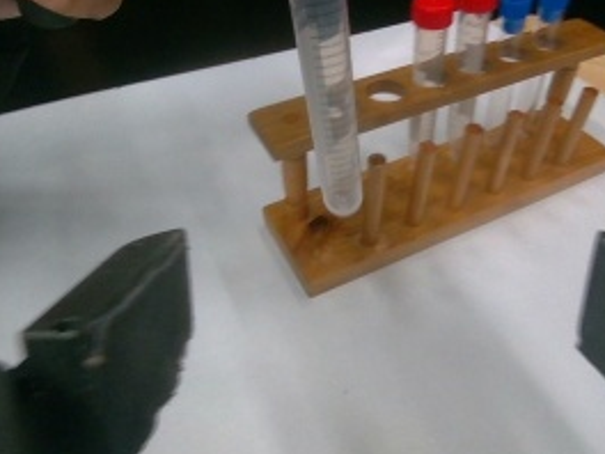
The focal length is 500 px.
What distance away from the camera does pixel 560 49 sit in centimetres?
29.6

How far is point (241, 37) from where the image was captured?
3.607 ft

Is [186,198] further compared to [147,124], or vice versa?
[147,124]

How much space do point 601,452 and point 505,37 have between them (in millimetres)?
226

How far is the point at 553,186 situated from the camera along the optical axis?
12.59 inches

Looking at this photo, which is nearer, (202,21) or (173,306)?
(173,306)

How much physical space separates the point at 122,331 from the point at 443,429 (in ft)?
0.641

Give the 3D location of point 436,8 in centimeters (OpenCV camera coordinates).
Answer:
(6.5, -10.6, 23.7)

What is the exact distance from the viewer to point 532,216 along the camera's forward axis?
316mm

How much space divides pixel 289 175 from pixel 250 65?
23.8cm

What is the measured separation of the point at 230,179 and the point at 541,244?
21.2cm

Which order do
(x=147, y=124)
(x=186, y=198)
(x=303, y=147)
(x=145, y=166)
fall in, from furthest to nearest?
(x=147, y=124) > (x=145, y=166) > (x=186, y=198) > (x=303, y=147)

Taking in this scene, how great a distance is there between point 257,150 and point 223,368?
0.181 m

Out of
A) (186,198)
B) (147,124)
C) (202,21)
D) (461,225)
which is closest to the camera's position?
(461,225)

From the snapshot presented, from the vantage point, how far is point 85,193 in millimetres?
357

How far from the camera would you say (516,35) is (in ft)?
0.916

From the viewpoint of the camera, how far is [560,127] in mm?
349

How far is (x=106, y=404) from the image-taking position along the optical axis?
2.64 inches

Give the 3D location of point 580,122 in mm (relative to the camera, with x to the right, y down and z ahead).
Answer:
(174, -65, 300)

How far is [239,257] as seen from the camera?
0.306 metres

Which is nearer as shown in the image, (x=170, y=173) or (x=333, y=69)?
(x=333, y=69)

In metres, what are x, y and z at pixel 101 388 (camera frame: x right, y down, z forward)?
(-0.026, 0.021, 0.066)

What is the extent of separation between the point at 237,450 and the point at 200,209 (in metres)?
0.164
